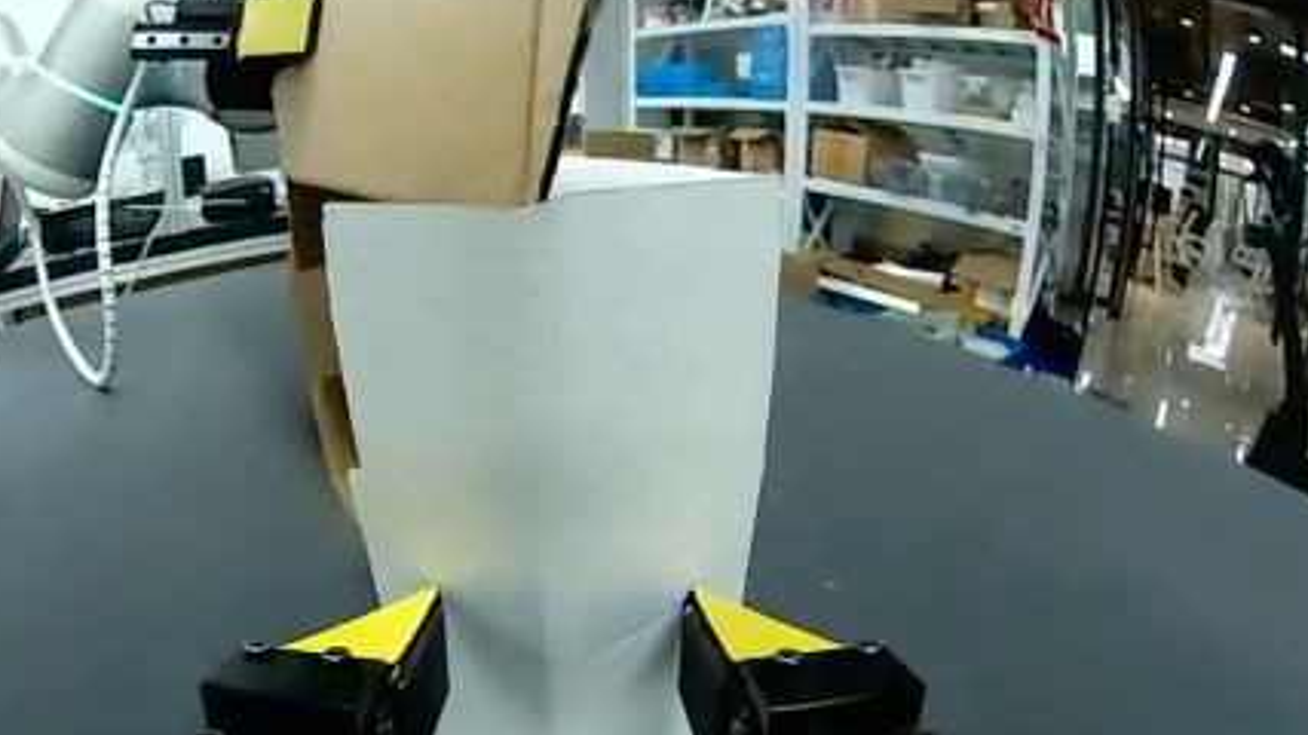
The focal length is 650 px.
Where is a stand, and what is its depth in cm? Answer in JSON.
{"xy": [549, 463], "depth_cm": 8.5}
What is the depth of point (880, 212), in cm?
273.8
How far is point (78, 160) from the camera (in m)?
0.334
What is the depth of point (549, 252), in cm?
7.7
